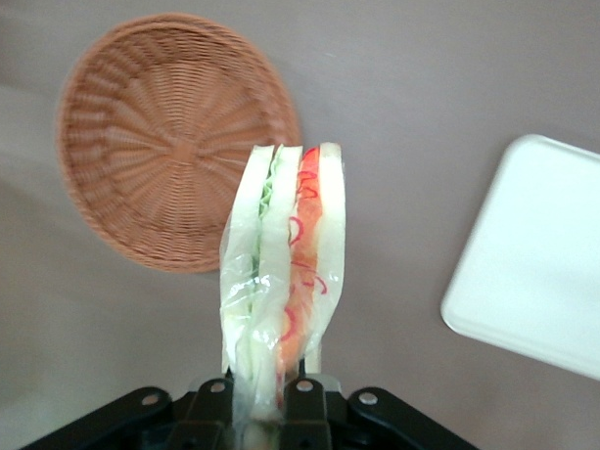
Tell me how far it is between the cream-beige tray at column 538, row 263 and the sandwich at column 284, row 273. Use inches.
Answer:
I get 18.3 in.
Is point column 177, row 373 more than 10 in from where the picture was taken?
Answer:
yes
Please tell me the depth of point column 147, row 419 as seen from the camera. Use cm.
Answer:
I'd say 10.0 cm.
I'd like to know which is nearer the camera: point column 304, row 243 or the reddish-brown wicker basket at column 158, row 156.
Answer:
Point column 304, row 243, it seems.
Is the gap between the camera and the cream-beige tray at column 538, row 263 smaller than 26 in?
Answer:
yes
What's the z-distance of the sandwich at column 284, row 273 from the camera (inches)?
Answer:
About 5.5 in from the camera.
